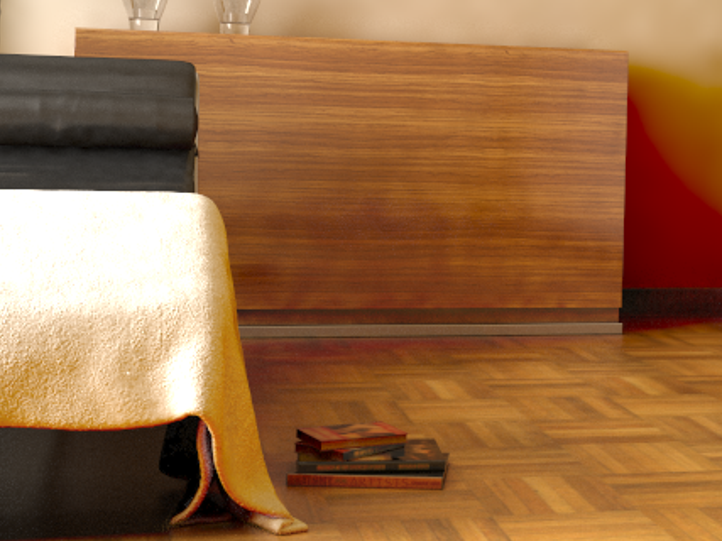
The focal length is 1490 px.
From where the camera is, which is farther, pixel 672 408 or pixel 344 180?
pixel 344 180

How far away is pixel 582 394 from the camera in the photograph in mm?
3678

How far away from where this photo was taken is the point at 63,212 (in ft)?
8.82

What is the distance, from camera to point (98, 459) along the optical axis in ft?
9.82

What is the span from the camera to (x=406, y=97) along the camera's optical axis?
179 inches

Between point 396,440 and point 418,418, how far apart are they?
55 centimetres

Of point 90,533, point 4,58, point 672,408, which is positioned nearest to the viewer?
point 90,533

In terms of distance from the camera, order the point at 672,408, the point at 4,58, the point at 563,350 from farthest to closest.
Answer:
1. the point at 563,350
2. the point at 4,58
3. the point at 672,408

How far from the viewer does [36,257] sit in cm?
253

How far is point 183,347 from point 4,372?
0.26 metres

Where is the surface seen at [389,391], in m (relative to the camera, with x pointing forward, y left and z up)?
(3.71, -0.07, -0.29)

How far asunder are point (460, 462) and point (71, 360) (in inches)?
34.8

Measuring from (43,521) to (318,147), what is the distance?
2.14 m

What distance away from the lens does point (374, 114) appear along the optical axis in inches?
178

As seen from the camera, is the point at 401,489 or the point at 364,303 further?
the point at 364,303

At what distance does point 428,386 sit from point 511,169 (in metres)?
1.06

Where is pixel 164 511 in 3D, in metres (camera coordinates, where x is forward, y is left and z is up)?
(2.61, 0.32, -0.39)

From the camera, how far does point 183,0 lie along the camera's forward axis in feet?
15.9

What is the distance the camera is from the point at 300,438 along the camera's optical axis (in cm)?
288

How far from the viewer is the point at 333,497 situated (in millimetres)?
2695

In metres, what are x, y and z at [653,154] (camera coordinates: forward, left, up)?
(5.12, -1.01, 0.40)

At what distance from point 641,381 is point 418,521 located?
1479 millimetres
